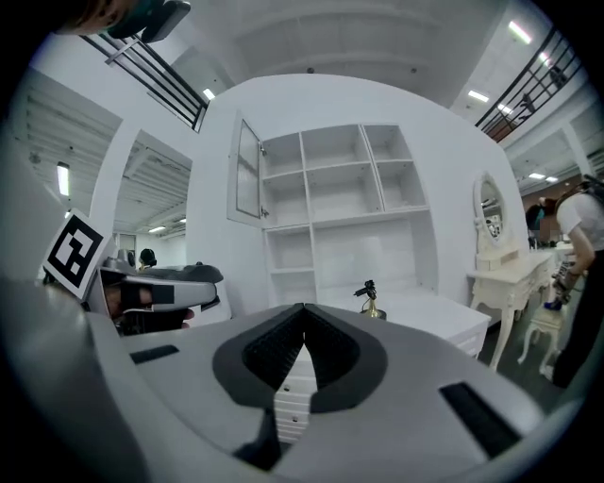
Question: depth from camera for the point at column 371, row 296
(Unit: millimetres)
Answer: About 561 millimetres.

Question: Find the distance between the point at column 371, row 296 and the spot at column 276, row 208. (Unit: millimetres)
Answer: About 823 millimetres.

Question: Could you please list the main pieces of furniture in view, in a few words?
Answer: White shelving unit with desk, dressing table, stool

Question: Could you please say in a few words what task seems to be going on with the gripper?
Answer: Unclear; perhaps approaching the white desk

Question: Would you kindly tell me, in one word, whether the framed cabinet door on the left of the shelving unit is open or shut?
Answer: Open

